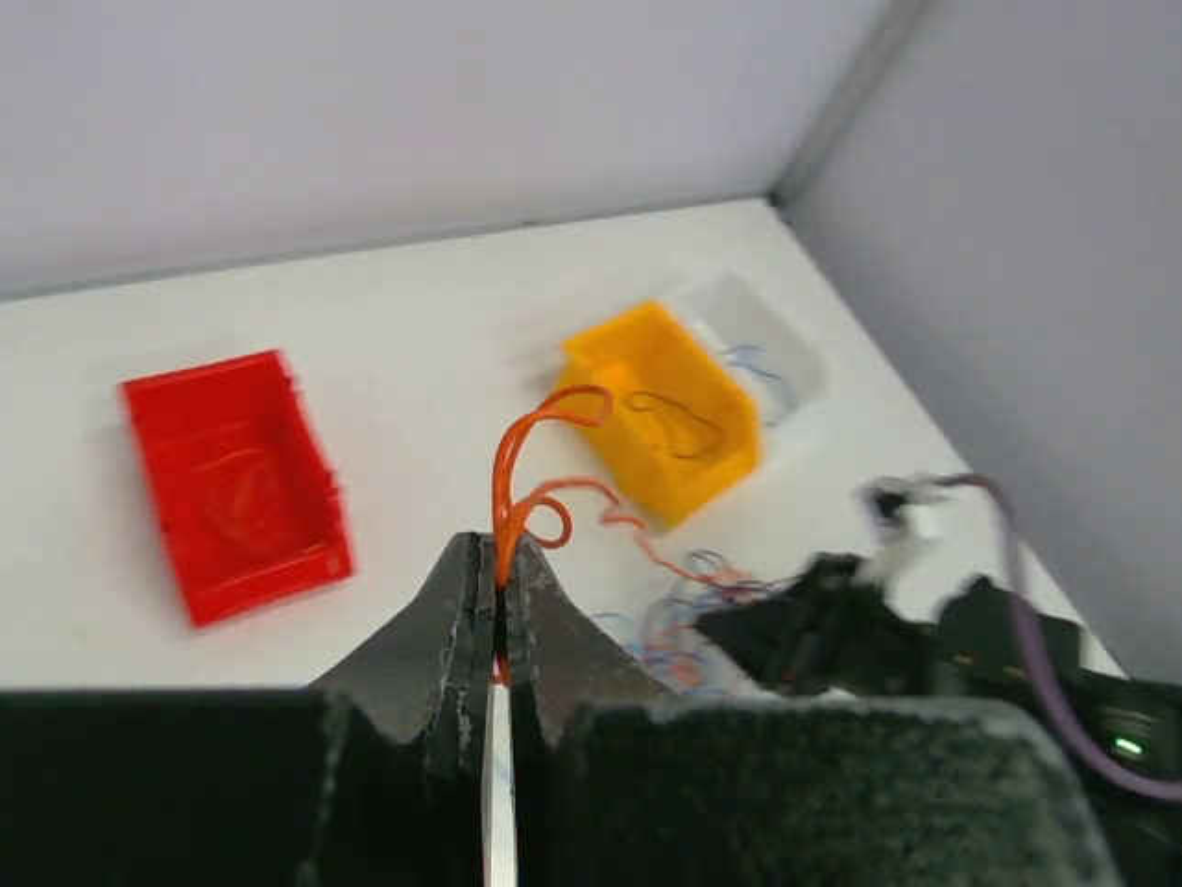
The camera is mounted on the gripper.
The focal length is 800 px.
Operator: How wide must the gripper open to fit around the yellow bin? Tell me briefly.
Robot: The estimated width of the yellow bin is 13.7 centimetres.
